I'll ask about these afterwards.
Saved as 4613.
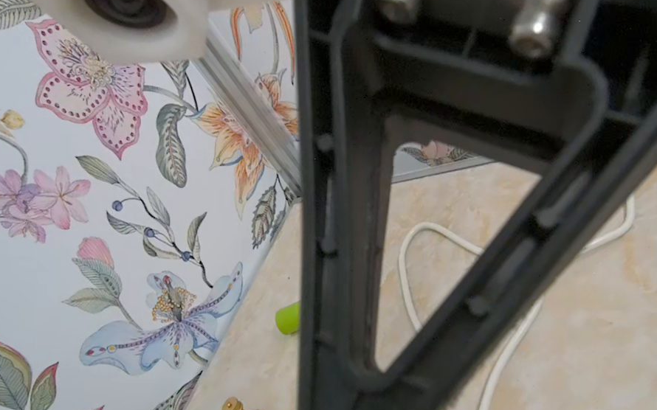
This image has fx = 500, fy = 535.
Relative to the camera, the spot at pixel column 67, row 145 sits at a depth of 23.4 inches.
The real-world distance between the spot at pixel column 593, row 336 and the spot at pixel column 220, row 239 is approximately 20.2 inches.
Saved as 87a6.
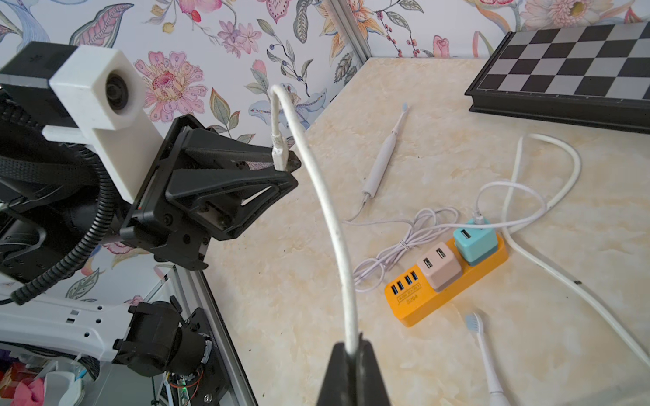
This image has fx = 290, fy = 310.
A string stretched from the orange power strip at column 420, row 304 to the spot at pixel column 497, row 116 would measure 13.2 inches.
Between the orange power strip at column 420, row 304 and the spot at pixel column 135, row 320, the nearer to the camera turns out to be the orange power strip at column 420, row 304.
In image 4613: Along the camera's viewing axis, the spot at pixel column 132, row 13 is 4.7 inches out.
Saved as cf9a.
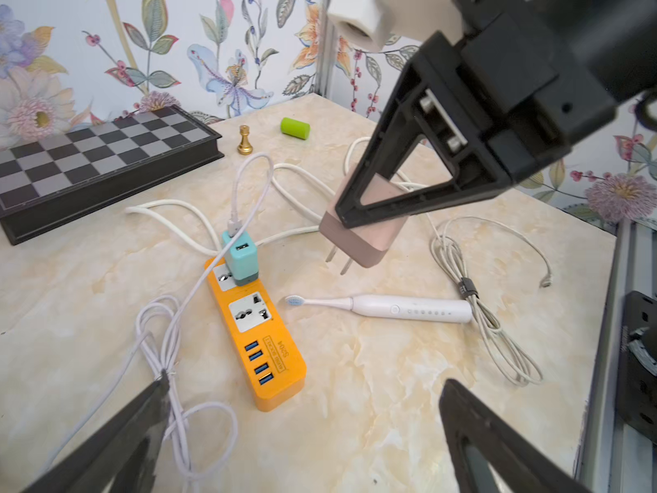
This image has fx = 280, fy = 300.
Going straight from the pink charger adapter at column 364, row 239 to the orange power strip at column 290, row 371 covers 5.8 inches.
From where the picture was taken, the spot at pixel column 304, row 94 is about 31.2 inches away.
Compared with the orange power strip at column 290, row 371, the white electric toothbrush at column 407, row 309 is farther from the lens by 2.9 inches.
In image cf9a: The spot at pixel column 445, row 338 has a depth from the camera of 12.8 inches.
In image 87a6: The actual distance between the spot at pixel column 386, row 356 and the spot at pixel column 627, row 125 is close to 16.3 inches.
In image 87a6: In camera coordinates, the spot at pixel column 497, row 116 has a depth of 18.6 inches.
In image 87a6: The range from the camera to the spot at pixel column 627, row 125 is 13.3 inches.
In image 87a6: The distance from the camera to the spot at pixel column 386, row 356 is 14.6 inches.
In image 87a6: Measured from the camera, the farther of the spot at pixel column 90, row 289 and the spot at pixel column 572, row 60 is the spot at pixel column 90, row 289.
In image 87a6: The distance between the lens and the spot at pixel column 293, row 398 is 16.5 inches.
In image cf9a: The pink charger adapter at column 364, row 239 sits 6.1 inches from the camera.
